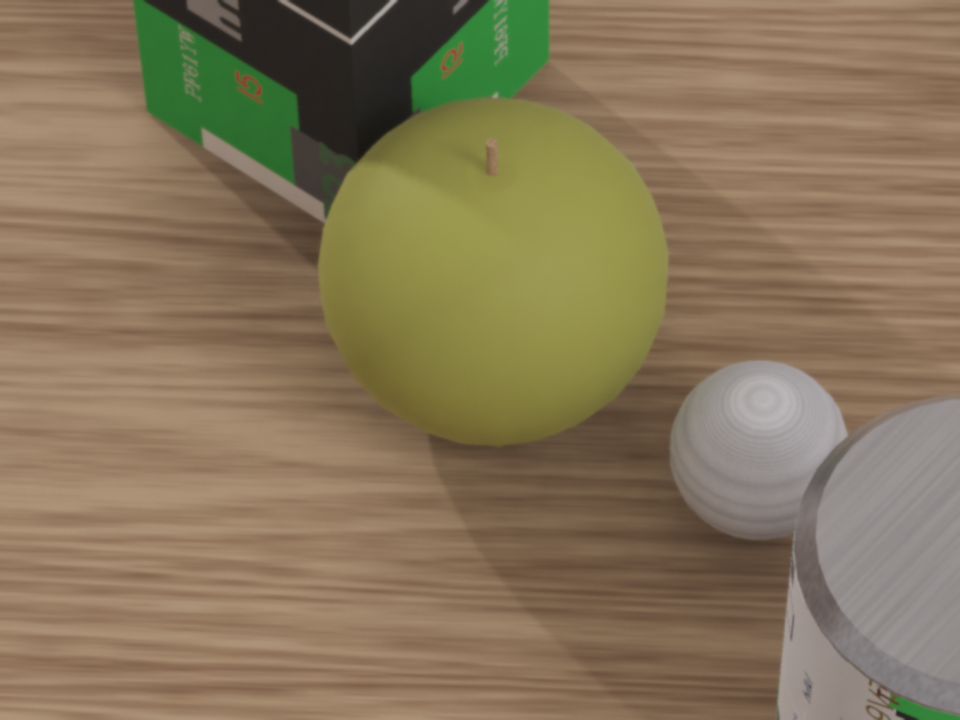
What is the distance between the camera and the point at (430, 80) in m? Roughly 0.923 metres.
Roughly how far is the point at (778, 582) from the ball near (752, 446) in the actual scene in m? Roughly 0.039 metres.
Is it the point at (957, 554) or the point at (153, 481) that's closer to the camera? The point at (957, 554).
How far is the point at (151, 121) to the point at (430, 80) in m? Roughly 0.080 metres.
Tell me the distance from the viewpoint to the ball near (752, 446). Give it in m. Roughly 0.862 metres.
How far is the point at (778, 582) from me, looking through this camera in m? Roughly 0.885 metres.
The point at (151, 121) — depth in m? Roughly 0.964 metres.
